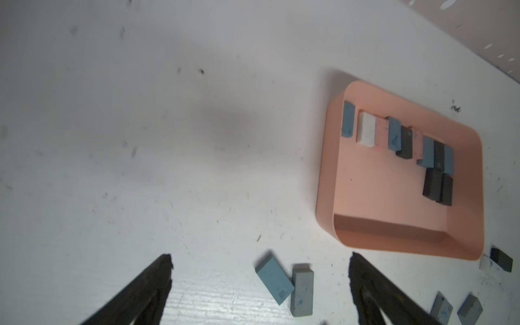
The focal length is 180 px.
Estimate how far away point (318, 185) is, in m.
0.242
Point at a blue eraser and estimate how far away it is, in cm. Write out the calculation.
Location: (349, 109)
Edge pixels: (346, 137), (349, 102)
Apparent size = sqrt((349 - 346)^2 + (137 - 102)^2) = 35 px
Real size ≈ 4.7 cm
Distance from the camera = focal length * real size / apparent size = 180 * 4.7 / 35 = 24.2 cm
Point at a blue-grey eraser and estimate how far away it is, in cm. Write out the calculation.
Location: (273, 276)
Edge pixels: (262, 261), (287, 296)
Apparent size = sqrt((287 - 262)^2 + (296 - 261)^2) = 43 px
Real size ≈ 4.7 cm
Distance from the camera = focal length * real size / apparent size = 180 * 4.7 / 43 = 19.7 cm
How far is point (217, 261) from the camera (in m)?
0.197
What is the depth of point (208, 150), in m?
0.205
